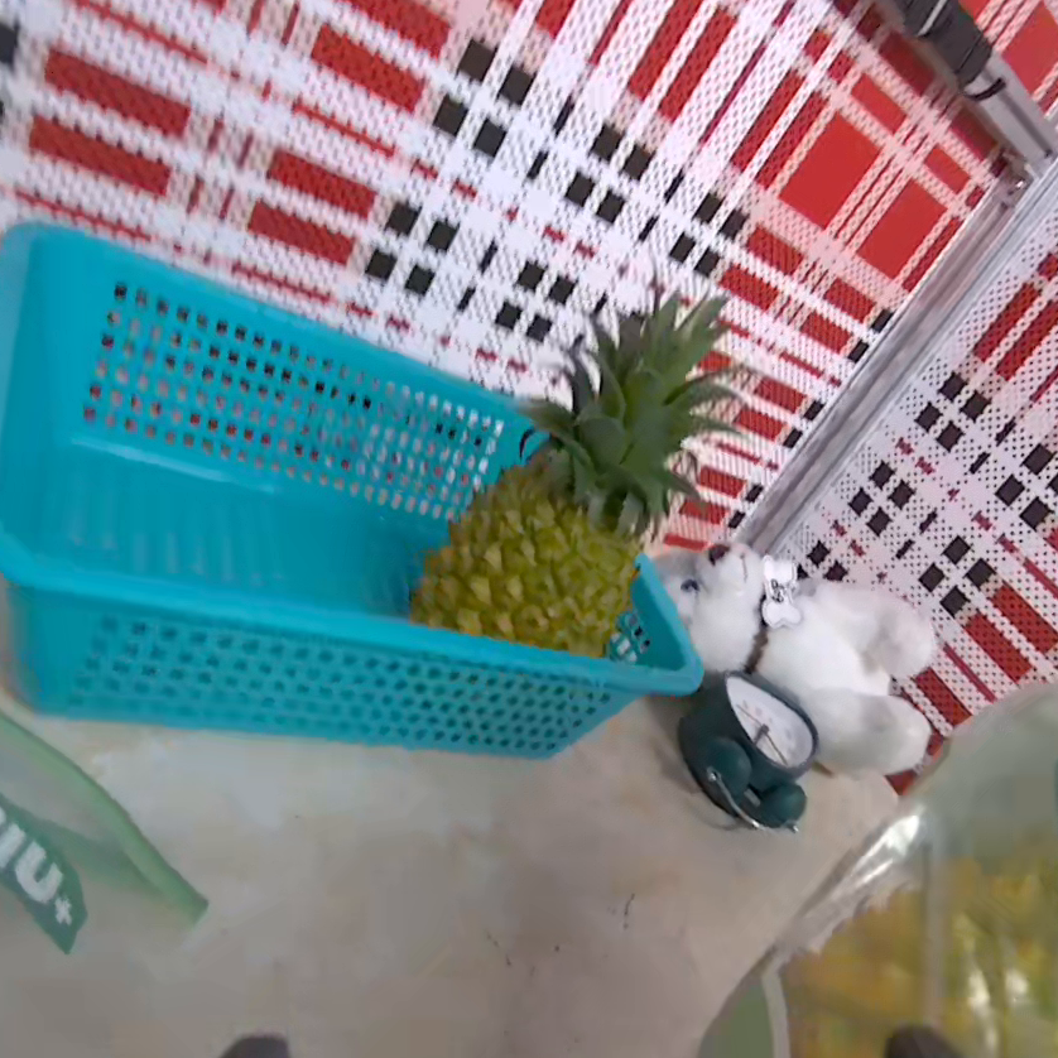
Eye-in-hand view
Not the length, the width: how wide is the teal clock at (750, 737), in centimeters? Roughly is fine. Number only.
9
